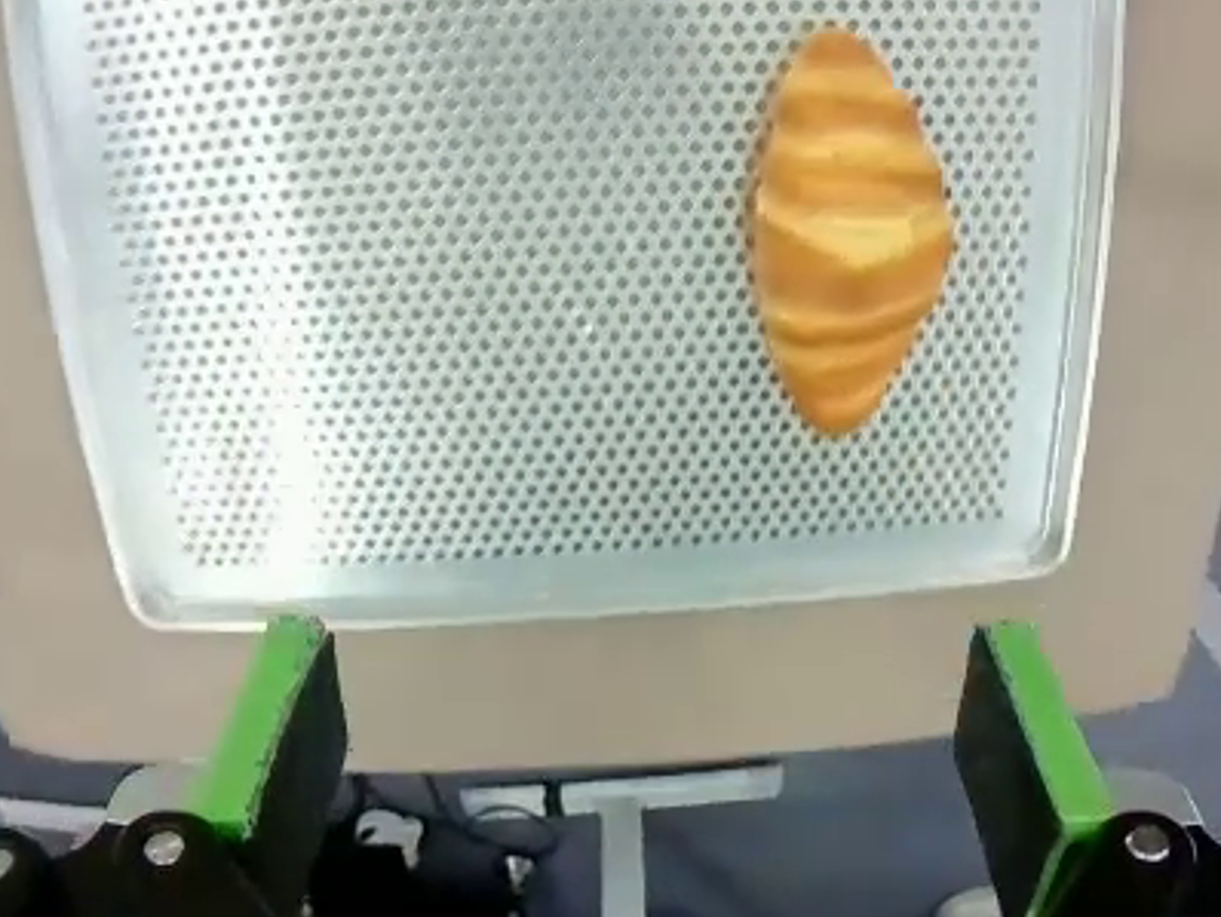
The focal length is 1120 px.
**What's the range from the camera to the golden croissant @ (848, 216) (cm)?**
Approx. 35.5 cm.

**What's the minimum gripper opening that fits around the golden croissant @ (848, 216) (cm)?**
Approx. 6.8 cm.

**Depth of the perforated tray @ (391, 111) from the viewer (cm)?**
Approx. 38.1 cm.

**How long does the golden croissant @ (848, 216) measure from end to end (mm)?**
Approx. 141 mm.

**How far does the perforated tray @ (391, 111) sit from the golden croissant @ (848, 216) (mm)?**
Approx. 162 mm.

